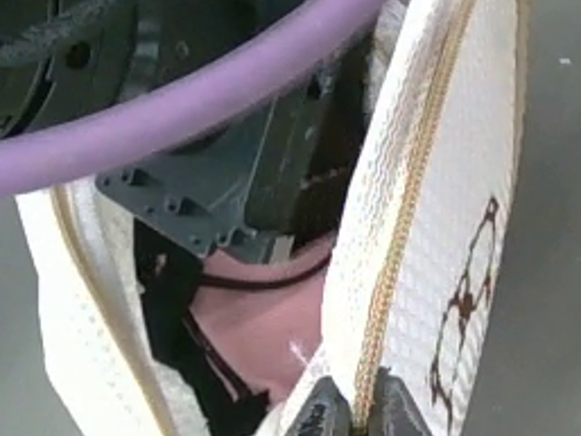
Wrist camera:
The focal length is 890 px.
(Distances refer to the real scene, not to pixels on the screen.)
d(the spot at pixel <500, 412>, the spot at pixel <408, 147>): 19.9cm
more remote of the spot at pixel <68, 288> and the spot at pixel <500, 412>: The spot at pixel <500, 412>
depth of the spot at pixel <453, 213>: 15.3cm
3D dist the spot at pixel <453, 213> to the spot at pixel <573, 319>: 17.5cm
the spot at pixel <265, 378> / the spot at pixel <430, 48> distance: 13.5cm
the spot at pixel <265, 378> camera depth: 25.7cm
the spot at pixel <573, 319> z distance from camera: 30.8cm
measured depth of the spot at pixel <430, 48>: 14.8cm
